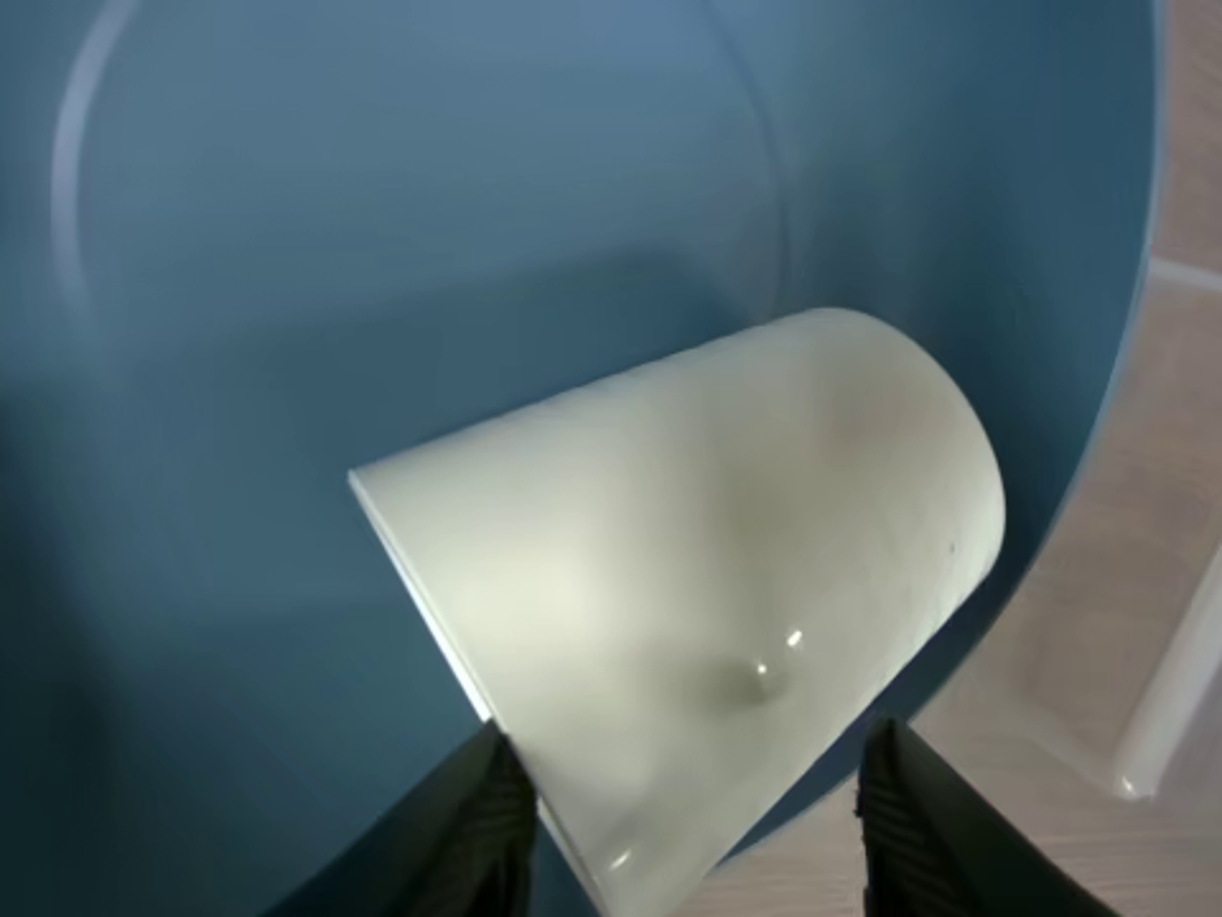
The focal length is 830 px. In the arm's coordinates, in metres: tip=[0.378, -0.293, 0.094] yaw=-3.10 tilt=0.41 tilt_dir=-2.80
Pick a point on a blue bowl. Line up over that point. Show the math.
Blue bowl: at (291, 227)
Going straight down, the gripper lands at: (690, 742)
Error right in the picture ≈ -0.039 m
Error up in the picture ≈ 0.055 m
Picture right, in the arm's axes = (cos(yaw), sin(yaw)) = (cos(-3.10), sin(-3.10)) = (-0.999, -0.042)
Picture up, in the arm's axes = (-sin(yaw), cos(yaw)) = (0.042, -0.999)
Move = error right * picture right + error up * picture up = -0.039 * (-0.999, -0.042) + 0.055 * (0.042, -0.999) = (0.041, -0.053) m
New position = tip + move = (0.378, -0.293) + (0.041, -0.053) = (0.419, -0.346) m
Distance to move = sqrt(0.041^2 + (-0.053)^2) = 0.067 m
Already lined up (within 0.02 m)? 0.067 >= 0.02, so no
